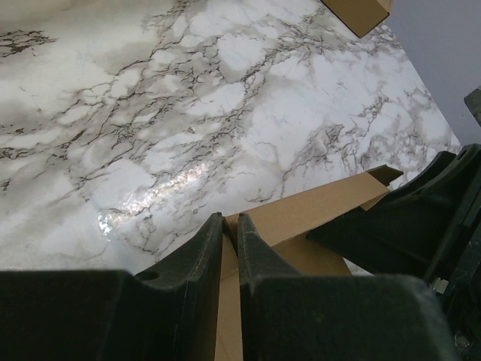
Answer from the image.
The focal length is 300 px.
Looking at the image, how far left or right of the fingertips is the box located at (282, 222)?
2.9 centimeters right.
Project the fingertip-to-box located at (282, 222) vector onto the approach axis: how long is it?
~0.8 centimeters.
